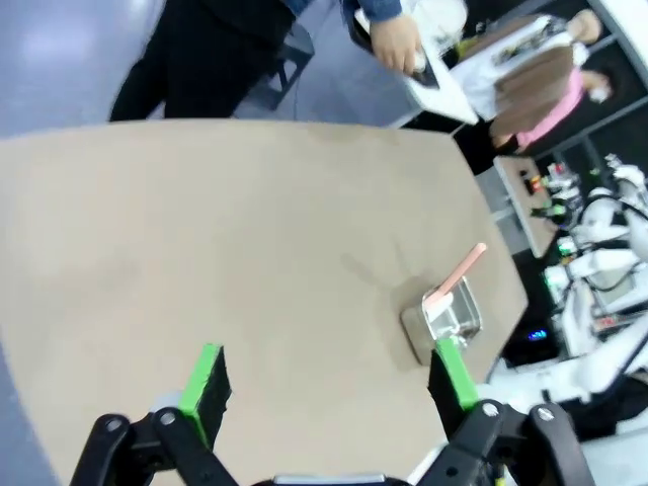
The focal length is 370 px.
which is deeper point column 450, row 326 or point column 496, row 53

point column 496, row 53

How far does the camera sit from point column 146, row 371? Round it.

12 inches

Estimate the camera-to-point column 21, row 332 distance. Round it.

10 inches

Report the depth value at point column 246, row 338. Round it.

16 inches

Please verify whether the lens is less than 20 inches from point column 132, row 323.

yes

